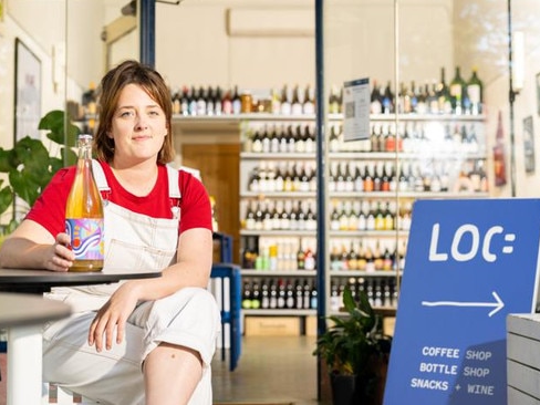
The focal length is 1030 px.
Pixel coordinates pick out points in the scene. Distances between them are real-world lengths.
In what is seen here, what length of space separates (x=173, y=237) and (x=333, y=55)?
10.6 ft

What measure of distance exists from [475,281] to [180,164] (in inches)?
326

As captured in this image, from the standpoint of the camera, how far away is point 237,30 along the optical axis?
1113cm

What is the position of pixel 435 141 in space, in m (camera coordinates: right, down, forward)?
(0.91, -0.34, 5.65)

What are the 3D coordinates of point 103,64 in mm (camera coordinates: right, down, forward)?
(-978, -809, 6004)

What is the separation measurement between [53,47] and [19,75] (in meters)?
0.25

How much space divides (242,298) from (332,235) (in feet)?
10.3

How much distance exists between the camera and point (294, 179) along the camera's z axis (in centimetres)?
1014

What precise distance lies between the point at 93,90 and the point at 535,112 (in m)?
2.43

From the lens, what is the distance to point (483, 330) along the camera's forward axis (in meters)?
3.56

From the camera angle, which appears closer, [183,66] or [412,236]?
[412,236]

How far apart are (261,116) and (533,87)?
17.9 feet

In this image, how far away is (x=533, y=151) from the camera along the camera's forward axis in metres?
5.13

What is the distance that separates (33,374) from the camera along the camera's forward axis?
201cm

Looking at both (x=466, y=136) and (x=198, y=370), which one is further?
(x=466, y=136)

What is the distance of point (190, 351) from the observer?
2.11 m

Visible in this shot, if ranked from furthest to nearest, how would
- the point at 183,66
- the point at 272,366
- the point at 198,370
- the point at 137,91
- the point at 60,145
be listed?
the point at 183,66 > the point at 272,366 > the point at 60,145 > the point at 137,91 > the point at 198,370

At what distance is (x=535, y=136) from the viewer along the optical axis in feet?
16.9

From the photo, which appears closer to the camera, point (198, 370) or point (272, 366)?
point (198, 370)

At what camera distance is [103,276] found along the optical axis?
77.8 inches

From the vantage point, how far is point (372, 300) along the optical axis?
26.4 feet

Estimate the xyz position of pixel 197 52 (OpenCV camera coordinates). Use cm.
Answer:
(-79, -163, 1114)

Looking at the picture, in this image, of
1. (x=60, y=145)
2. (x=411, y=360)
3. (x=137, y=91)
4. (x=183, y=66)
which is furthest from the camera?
(x=183, y=66)
